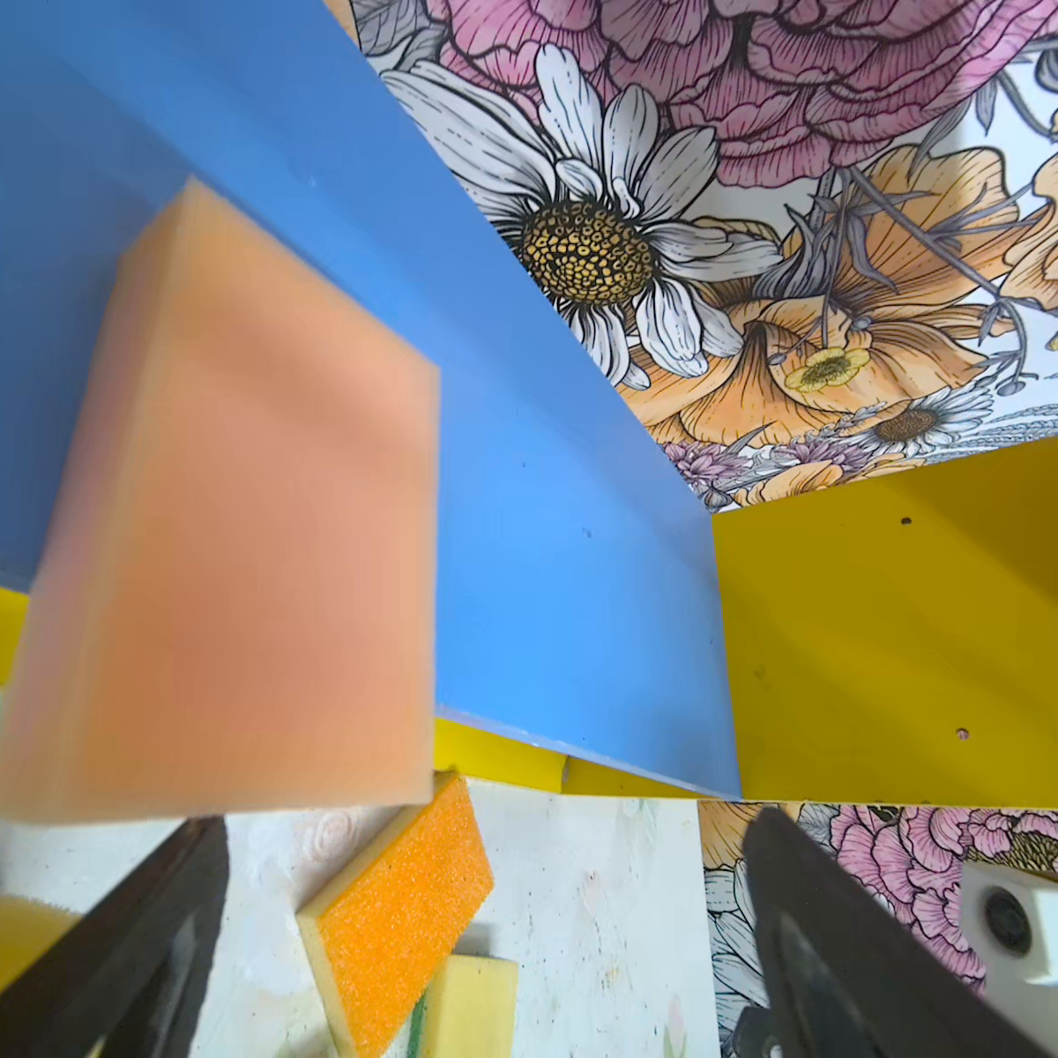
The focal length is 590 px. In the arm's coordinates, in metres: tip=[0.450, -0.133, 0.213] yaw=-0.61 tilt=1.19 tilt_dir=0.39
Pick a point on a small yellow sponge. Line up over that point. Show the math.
Small yellow sponge: pixel (384, 923)
Spot straight below the gripper: (6, 831)
Error right in the picture ≈ 0.166 m
Error up in the picture ≈ -0.044 m
Picture right, in the arm's axes = (cos(yaw), sin(yaw)) = (cos(-0.61), sin(-0.61)) = (0.820, -0.573)
Picture up, in the arm's axes = (-sin(yaw), cos(yaw)) = (0.573, 0.820)
Move = error right × picture right + error up × picture up = 0.166 × (0.820, -0.573) + (-0.044) × (0.573, 0.820) = (0.111, -0.131) m
Target = tip + move = (0.450, -0.133) + (0.111, -0.131) = (0.561, -0.264) m
Distance to move = √(0.111² + (-0.131)²) = 0.172 m
Lined up to begin with (within 0.02 m)? 0.172 ≥ 0.02, so no
